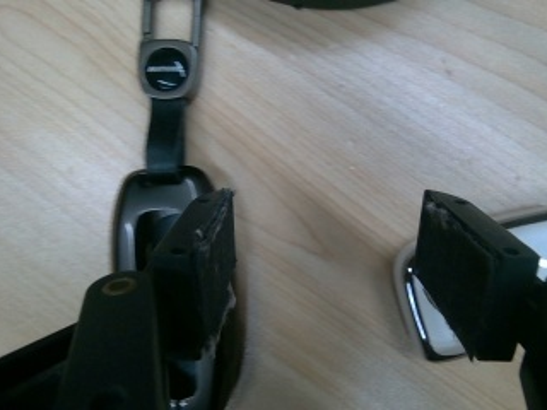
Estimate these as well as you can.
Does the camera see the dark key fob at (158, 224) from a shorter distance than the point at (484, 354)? no
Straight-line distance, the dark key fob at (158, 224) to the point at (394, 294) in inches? They're about 3.4 inches apart.
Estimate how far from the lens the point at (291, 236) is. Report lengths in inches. Roughly 5.4 inches.
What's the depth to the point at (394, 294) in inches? 5.3 inches.
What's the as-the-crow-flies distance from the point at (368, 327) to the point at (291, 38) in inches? About 4.3 inches.
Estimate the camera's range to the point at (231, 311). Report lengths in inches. It's 5.3 inches away.
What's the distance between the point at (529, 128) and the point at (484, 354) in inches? Somewhere around 3.8 inches.
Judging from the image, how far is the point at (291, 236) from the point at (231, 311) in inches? 1.3 inches
